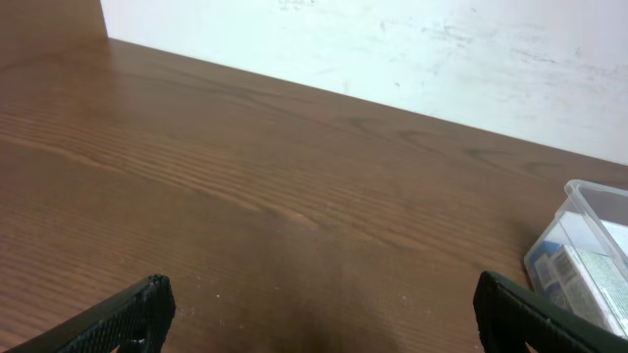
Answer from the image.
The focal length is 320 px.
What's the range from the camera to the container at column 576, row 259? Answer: about 27.1 cm
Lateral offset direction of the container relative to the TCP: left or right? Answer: right
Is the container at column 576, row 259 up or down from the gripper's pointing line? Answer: down
